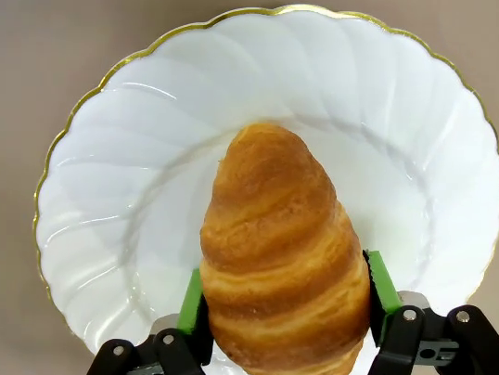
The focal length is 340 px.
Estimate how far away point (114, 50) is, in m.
0.106
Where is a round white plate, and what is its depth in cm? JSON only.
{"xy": [148, 166], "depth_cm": 11.6}
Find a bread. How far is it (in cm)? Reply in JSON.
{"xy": [277, 260], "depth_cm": 10.2}
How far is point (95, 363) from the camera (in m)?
0.083
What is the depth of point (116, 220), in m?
0.124
